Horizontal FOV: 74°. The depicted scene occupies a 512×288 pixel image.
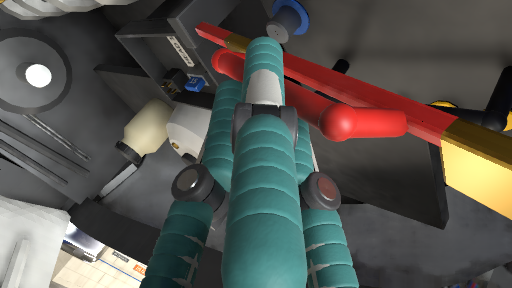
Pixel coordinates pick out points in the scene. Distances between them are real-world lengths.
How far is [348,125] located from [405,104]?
0.034 meters

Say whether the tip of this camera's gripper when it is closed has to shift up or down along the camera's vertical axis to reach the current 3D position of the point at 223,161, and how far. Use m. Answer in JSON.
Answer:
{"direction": "down", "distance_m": 0.023}

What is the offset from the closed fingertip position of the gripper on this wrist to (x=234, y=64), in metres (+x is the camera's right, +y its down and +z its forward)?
(-0.011, -0.017, 0.017)

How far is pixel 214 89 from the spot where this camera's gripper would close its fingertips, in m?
0.398

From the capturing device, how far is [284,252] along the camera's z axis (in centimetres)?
5.0

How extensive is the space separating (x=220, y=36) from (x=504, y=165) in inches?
7.11

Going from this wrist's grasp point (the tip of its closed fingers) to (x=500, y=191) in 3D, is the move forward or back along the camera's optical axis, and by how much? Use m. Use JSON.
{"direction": "back", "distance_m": 0.029}

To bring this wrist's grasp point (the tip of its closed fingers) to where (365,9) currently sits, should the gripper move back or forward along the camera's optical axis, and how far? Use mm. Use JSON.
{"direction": "forward", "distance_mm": 67}

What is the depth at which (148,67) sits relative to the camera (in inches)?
21.24

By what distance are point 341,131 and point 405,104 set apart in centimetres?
3.5

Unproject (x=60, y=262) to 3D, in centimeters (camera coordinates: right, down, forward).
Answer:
(-377.1, 228.6, 651.3)

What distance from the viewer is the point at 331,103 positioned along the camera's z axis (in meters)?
0.104

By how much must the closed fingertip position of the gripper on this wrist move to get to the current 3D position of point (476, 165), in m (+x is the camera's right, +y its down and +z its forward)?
(0.064, 0.024, -0.029)

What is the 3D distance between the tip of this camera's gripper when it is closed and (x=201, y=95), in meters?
0.428

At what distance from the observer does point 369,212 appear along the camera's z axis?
74.6cm

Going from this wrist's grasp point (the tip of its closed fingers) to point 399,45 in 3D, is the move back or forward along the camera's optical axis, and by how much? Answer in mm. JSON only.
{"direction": "forward", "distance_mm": 73}

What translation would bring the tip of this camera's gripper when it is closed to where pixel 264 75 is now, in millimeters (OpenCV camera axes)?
(1, -3, -27)

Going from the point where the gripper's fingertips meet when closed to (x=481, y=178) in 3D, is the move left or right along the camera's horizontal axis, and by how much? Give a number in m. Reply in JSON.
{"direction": "right", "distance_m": 0.067}

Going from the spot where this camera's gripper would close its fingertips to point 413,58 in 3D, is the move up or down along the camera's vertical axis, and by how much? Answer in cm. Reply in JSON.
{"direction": "up", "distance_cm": 3.4}

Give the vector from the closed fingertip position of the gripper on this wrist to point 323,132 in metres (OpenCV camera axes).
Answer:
(0.018, 0.014, -0.028)
